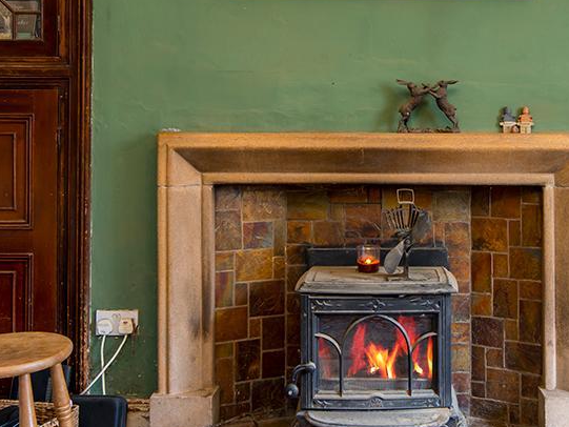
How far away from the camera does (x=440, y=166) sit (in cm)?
228

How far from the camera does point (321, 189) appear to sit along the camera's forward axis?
8.40 ft

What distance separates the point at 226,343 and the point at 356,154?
919 mm

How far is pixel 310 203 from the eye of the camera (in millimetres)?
2577

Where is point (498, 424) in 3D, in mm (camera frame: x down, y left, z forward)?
(830, -843, 2459)

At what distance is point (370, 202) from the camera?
2.52 meters

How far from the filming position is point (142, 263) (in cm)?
256

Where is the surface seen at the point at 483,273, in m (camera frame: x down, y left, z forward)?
(0.25, -0.80, 2.47)

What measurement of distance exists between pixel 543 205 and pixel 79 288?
1.81 m

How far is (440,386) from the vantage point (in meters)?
2.18

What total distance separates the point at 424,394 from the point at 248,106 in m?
1.23

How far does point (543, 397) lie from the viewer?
2299 mm

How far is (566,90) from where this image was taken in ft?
7.34

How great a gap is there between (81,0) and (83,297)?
113 cm

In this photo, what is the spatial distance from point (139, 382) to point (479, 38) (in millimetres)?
1870

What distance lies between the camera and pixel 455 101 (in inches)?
90.6

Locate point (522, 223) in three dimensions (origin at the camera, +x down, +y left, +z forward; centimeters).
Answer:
(4, -93, 236)

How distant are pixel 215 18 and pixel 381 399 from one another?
1.53m
